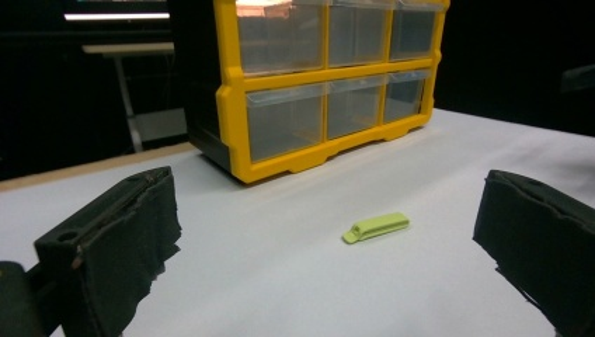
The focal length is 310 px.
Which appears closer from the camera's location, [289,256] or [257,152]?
[289,256]

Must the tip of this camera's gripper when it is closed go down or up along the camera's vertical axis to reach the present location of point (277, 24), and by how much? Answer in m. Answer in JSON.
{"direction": "up", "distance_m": 0.158}

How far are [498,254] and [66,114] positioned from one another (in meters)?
1.693

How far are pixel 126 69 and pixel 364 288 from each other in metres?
1.613

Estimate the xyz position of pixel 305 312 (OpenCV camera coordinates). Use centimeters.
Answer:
(0.5, 9.3, 19.6)

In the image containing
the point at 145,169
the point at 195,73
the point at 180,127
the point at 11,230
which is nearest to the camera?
the point at 11,230

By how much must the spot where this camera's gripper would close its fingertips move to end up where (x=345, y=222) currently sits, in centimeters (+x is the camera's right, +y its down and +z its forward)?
(3.6, 4.3, 17.4)

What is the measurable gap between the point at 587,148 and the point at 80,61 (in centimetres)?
169.0

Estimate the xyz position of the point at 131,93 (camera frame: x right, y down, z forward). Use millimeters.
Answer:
(-824, -373, 1502)

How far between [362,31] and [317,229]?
274mm

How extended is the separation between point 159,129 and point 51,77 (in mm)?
503

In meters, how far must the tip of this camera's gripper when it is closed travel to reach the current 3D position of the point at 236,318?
0.127

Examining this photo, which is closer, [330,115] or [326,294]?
[326,294]

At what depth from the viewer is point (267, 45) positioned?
12.52 inches

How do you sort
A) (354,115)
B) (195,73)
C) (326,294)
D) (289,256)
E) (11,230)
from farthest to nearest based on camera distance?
1. (354,115)
2. (195,73)
3. (11,230)
4. (289,256)
5. (326,294)

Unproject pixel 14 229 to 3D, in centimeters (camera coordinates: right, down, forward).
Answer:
(-26.1, 5.6, 28.0)

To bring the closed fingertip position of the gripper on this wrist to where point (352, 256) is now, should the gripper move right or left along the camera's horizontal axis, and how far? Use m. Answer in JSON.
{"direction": "right", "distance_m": 0.035}

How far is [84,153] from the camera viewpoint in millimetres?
1454

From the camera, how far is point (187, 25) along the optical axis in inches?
13.33

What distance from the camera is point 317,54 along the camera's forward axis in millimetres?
365

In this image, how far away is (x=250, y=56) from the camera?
0.309 m

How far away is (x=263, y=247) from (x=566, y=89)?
1.310ft

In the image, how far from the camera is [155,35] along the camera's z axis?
1.047 metres

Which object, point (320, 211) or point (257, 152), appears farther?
point (257, 152)

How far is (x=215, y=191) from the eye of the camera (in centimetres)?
34.5

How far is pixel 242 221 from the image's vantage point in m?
0.290

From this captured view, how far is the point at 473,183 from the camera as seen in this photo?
0.358 meters
